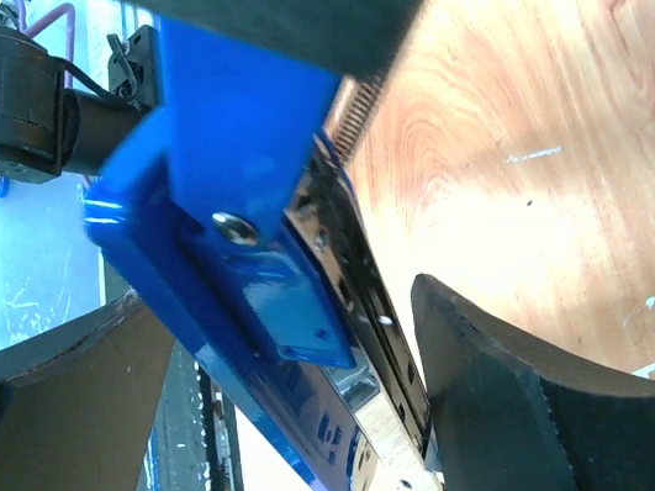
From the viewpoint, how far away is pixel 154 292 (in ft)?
0.240

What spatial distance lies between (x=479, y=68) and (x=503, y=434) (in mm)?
183

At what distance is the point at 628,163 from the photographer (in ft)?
0.595

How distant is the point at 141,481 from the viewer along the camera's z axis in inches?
14.37

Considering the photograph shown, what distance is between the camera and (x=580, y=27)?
0.193m

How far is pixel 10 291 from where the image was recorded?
569 mm

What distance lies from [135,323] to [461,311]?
7.6 centimetres

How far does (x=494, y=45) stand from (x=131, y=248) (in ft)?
0.667

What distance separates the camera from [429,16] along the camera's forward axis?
0.236 m

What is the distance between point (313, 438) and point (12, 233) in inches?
23.84

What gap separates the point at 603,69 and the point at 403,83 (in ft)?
0.299

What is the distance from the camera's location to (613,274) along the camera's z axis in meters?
0.183

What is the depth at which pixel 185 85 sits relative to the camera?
4.6cm

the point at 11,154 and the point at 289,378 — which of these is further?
the point at 11,154

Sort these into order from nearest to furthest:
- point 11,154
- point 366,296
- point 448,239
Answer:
point 366,296
point 448,239
point 11,154

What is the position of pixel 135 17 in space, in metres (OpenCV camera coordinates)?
(-0.174, -0.205, 0.417)

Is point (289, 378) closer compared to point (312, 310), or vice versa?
point (312, 310)

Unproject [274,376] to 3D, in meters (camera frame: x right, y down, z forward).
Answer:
(-0.011, 0.026, 0.097)

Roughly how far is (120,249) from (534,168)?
18.2cm

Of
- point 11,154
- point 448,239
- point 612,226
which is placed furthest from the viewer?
point 11,154

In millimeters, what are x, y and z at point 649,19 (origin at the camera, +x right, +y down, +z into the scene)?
(121, -85, 178)

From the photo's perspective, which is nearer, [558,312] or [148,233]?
[148,233]

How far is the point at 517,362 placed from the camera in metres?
0.083
